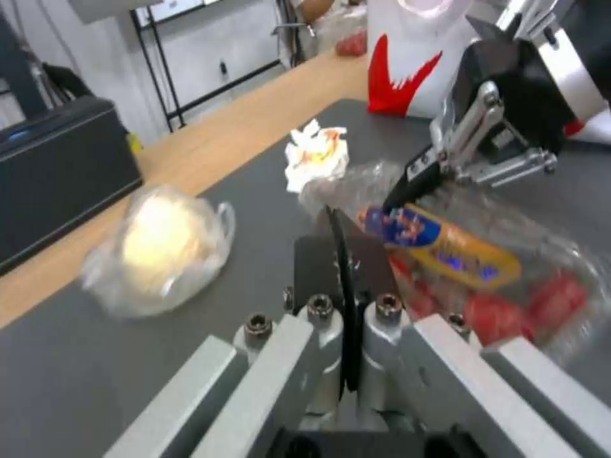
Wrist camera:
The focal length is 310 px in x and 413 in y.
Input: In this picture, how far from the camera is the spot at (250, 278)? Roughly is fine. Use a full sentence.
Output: The camera's distance to the spot at (250, 278) comes out to 270 millimetres.
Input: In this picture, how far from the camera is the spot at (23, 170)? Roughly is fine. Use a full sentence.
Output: The camera's distance to the spot at (23, 170) comes out to 356 millimetres.
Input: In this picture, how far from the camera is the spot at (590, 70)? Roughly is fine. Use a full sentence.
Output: The camera's distance to the spot at (590, 70) comes out to 155 millimetres.
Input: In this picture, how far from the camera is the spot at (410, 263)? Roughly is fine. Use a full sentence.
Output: The camera's distance to the spot at (410, 263) comes out to 216 millimetres.
